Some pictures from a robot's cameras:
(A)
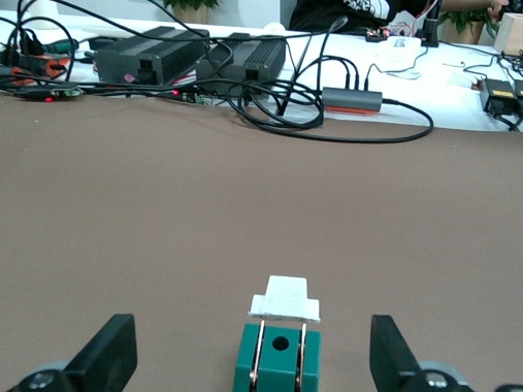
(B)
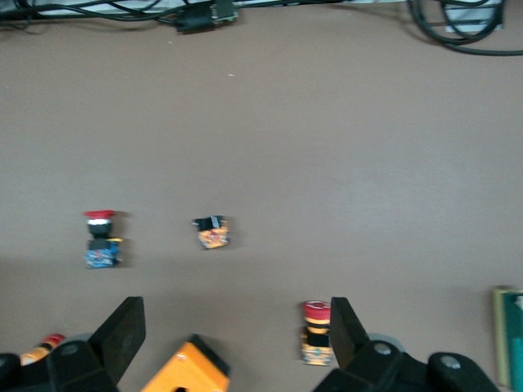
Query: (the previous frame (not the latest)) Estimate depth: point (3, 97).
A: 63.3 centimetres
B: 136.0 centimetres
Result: A
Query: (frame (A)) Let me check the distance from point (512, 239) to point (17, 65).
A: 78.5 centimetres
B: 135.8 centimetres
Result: A
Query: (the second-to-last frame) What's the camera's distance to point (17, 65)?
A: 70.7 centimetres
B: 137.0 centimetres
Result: A
